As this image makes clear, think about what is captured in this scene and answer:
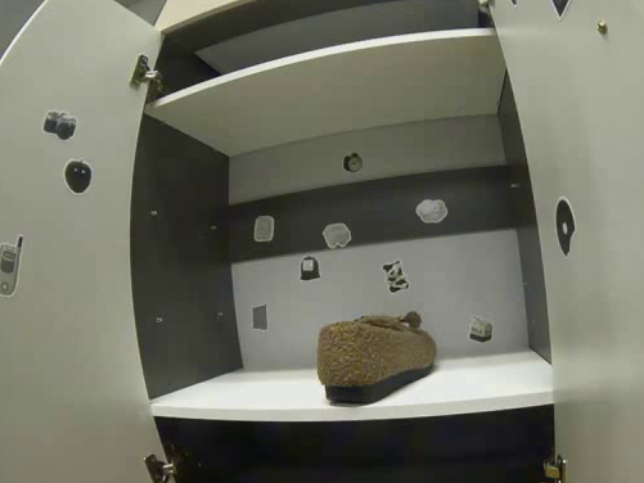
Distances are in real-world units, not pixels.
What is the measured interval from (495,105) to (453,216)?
0.756 feet

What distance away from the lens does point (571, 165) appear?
0.233 meters

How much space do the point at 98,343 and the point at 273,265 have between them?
0.385m

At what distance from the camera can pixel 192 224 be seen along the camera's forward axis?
66.9 cm

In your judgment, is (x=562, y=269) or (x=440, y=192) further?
(x=440, y=192)

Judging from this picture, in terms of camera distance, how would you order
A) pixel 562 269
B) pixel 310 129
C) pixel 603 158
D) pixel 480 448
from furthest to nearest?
pixel 310 129 → pixel 480 448 → pixel 562 269 → pixel 603 158

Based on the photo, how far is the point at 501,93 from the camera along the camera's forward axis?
55.6 cm

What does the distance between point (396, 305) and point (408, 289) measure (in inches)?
1.39

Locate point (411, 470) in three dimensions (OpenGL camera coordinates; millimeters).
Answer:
(124, -407, -540)

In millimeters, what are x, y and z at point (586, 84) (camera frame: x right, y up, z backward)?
(138, 109, -181)

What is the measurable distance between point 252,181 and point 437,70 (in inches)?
16.32

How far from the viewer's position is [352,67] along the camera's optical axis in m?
0.512

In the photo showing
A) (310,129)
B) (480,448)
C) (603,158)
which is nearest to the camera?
(603,158)

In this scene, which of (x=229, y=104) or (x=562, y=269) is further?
(x=229, y=104)

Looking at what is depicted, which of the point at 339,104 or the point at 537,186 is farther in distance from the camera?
the point at 339,104

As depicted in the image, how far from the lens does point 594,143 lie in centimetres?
18.8

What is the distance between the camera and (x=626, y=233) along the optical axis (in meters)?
0.160

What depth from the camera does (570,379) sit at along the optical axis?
265 millimetres

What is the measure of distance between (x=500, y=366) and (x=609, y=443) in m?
0.305

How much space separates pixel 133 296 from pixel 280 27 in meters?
0.529

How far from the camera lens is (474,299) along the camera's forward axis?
628 millimetres

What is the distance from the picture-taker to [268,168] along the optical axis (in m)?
0.777

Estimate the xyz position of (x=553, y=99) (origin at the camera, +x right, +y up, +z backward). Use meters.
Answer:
(0.157, 0.125, -0.249)
